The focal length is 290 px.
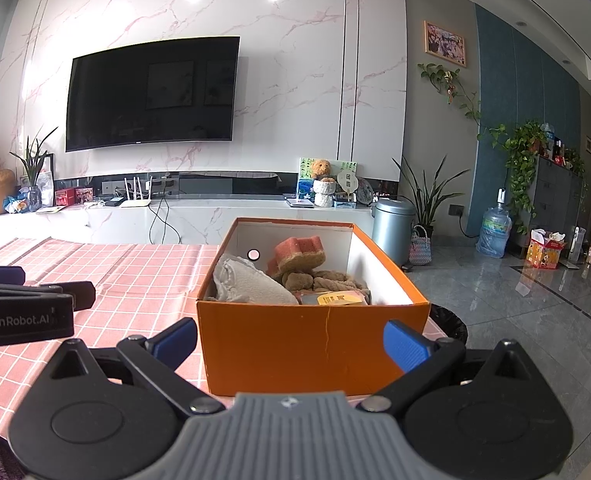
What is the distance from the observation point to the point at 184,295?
1.433 feet

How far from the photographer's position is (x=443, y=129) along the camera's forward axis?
1.884 metres

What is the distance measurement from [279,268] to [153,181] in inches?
62.34

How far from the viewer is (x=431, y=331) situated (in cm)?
38.4

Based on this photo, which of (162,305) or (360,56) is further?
(360,56)

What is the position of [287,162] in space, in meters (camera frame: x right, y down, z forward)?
(-0.050, -0.493, 1.810)

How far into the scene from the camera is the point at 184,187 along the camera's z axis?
1755mm

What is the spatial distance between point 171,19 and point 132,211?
4.284 feet

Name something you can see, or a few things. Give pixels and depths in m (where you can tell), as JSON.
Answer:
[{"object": "grey-white cloth", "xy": [249, 282], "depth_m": 0.323}, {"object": "brown rope toy", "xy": [319, 280]}, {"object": "pink sponge", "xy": [300, 250], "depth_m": 0.404}, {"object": "orange box", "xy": [296, 339], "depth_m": 0.236}, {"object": "yellow packet", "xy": [339, 298]}, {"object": "pink checked cloth", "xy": [133, 270], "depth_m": 0.511}]

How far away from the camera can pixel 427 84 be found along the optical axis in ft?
5.790

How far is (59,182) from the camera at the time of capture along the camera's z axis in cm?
157.0

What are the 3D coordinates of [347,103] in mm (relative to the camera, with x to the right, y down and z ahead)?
(339, -894, 1738)

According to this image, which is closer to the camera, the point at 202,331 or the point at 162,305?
the point at 202,331

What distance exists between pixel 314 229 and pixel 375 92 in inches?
65.16

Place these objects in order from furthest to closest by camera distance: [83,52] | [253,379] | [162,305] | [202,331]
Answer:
1. [83,52]
2. [162,305]
3. [253,379]
4. [202,331]

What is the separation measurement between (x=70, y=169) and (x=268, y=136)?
1438 mm

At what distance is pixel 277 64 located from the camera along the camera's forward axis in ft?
5.245

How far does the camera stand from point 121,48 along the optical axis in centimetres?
129.6
